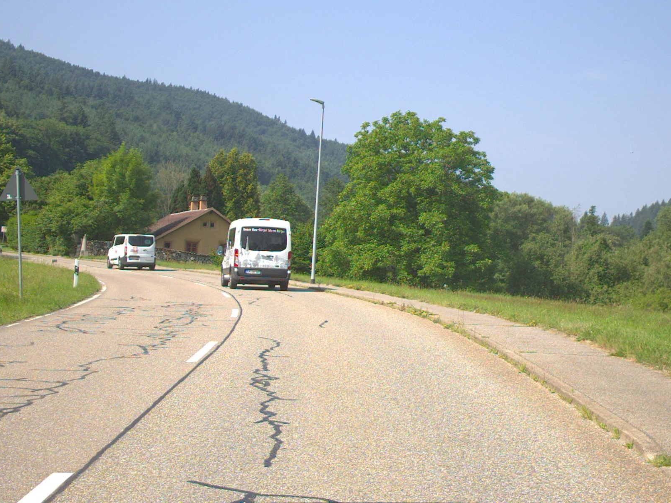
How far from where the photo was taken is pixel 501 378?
15542mm

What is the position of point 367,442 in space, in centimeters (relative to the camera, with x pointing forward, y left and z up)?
(1062, -24, -140)

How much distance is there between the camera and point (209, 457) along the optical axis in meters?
9.87

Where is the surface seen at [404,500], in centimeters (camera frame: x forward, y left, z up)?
(830, -40, -143)

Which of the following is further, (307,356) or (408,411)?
(307,356)

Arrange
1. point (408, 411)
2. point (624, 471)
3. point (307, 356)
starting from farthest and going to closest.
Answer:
1. point (307, 356)
2. point (408, 411)
3. point (624, 471)

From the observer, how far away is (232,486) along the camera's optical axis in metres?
8.77

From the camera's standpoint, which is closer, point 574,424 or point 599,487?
point 599,487

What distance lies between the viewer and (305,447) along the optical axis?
10.4 metres

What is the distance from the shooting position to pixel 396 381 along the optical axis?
15260mm

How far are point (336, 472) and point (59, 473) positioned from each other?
5.74 ft

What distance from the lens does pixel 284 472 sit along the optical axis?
917cm

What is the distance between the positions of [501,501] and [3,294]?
23292 mm

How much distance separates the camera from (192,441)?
1061cm

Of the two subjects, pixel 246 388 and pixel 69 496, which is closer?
pixel 69 496

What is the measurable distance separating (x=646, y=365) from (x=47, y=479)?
31.4 ft

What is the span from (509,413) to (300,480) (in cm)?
402

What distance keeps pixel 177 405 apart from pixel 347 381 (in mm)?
2906

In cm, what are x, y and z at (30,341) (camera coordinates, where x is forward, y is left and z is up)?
(2043, 432, -127)

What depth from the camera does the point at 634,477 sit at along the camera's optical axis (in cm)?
900

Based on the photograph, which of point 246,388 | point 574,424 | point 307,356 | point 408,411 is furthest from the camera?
point 307,356

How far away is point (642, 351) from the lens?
17.8 metres

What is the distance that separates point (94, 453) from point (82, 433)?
995 millimetres
